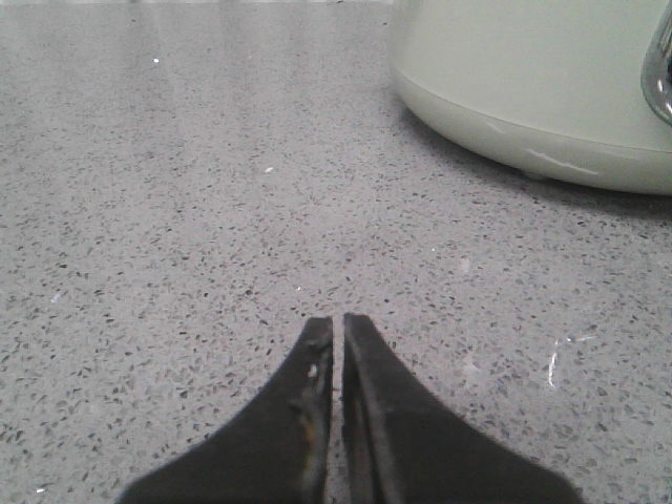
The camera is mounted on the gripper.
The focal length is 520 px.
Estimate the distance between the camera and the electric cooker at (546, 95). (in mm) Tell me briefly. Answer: Approximately 222 mm.
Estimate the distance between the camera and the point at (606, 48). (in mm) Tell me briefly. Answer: Approximately 203 mm.
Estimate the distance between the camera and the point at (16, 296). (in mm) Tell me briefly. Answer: Approximately 192 mm.
